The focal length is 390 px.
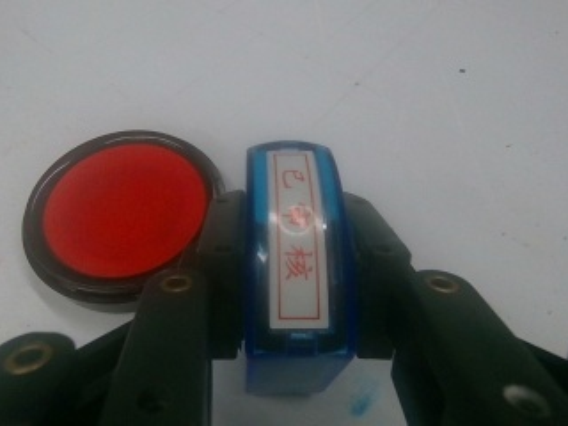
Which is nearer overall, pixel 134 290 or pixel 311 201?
pixel 311 201

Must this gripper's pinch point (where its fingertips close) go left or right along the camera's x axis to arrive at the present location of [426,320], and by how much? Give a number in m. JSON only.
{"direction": "right", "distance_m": 0.023}

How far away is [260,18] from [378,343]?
0.624 feet

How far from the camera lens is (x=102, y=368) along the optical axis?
6.3 centimetres

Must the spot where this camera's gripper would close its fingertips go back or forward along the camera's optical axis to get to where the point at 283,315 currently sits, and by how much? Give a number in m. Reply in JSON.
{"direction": "back", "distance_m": 0.035}

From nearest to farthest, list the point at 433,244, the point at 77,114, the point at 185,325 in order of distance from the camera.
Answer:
the point at 185,325 < the point at 433,244 < the point at 77,114

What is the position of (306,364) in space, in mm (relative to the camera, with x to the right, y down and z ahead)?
(4, 31, 80)

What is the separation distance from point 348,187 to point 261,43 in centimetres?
9.7

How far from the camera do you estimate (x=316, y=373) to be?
0.084 m

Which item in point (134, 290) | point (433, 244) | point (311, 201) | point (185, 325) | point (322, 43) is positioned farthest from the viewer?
point (322, 43)

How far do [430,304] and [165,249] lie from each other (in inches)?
3.24

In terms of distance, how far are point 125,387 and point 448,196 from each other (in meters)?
0.140

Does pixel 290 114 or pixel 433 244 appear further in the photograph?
pixel 290 114

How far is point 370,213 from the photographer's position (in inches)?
3.66

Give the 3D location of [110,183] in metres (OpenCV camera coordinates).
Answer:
(-0.062, -0.010, 0.133)

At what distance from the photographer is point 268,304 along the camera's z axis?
0.078 metres

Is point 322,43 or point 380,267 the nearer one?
point 380,267

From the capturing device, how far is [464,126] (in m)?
0.177

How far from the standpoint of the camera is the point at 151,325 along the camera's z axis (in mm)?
59

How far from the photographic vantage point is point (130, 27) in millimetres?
200

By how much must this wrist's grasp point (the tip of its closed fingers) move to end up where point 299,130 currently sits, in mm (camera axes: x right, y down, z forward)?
(6, -42, 56)

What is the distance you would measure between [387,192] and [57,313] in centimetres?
12.6

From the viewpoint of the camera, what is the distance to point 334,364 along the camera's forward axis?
3.19 inches

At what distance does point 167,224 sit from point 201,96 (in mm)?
77

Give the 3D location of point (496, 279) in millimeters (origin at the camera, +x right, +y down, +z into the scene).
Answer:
(73, 23, 139)

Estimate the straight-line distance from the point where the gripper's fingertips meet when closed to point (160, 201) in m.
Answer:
0.047

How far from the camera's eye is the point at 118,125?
0.538ft
